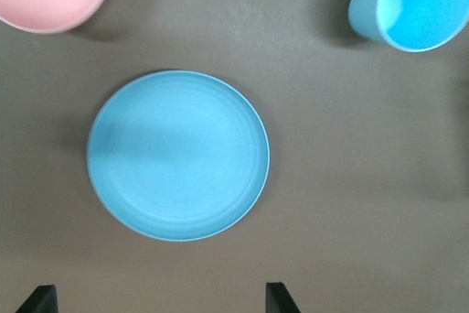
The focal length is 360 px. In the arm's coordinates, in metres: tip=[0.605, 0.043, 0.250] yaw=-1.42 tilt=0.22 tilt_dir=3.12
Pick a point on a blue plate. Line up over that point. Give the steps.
Blue plate: at (177, 156)
Going straight down, the gripper lands at: (182, 138)
Gap right in the image ≈ -0.005 m
Gap up in the image ≈ -0.021 m
Image right, in the arm's axes = (cos(yaw), sin(yaw)) = (cos(-1.42), sin(-1.42)) = (0.150, -0.989)
Image up, in the arm's axes = (-sin(yaw), cos(yaw)) = (0.989, 0.150)
Move = gap right × image right + gap up × image up = -0.005 × (0.150, -0.989) + (-0.021) × (0.989, 0.150) = (-0.022, 0.002) m
Target = tip + move = (0.605, 0.043) + (-0.022, 0.002) = (0.583, 0.045) m
Distance to move = √((-0.022)² + 0.002²) = 0.022 m
Lined up before moving (within 0.02 m)? 0.022 ≥ 0.02, so no
